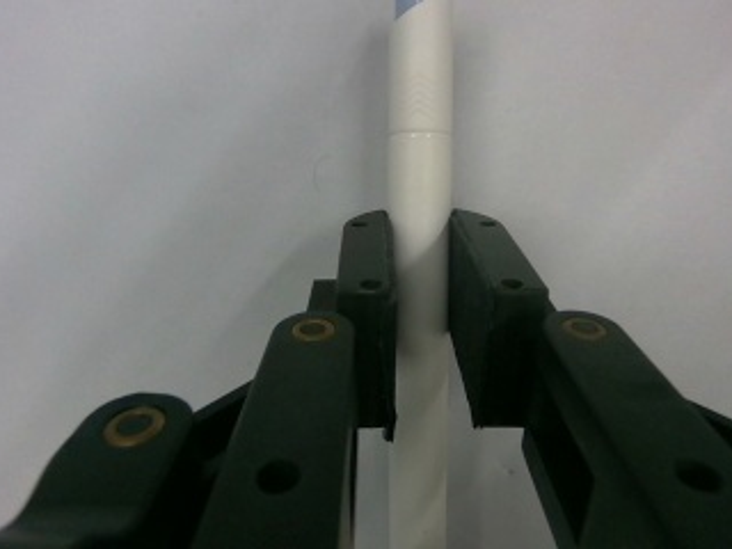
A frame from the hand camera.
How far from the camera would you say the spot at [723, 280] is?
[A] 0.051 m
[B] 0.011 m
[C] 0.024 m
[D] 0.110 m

D

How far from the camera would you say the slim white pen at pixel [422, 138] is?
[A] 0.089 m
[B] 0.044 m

A

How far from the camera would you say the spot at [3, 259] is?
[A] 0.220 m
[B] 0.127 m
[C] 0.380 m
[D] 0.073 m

B

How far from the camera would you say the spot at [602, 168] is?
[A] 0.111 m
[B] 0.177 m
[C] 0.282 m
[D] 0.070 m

A

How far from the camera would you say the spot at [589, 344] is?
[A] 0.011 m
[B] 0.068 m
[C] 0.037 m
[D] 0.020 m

B

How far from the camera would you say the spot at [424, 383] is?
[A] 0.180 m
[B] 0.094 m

B

